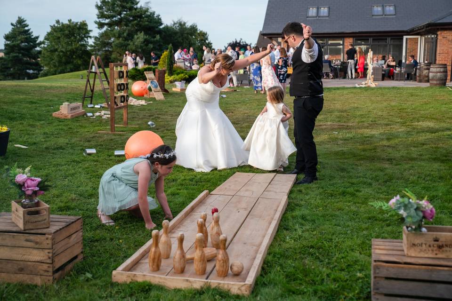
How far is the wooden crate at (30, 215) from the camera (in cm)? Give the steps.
Endpoints: (11, 215), (50, 215)
Physical span ≈ 31.1 cm
Apparent span = 50 − 11 = 39 px
Focal length ≈ 480 px
Distance from the camera = focal length × physical span / apparent span = 480 × 31.1 / 39 = 382.8 cm
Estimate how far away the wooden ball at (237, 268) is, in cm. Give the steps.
Endpoints: (236, 261), (236, 275)
Physical span ≈ 11.4 cm
Apparent span = 275 − 261 = 14 px
Distance from the camera = focal length × physical span / apparent span = 480 × 11.4 / 14 = 390.9 cm
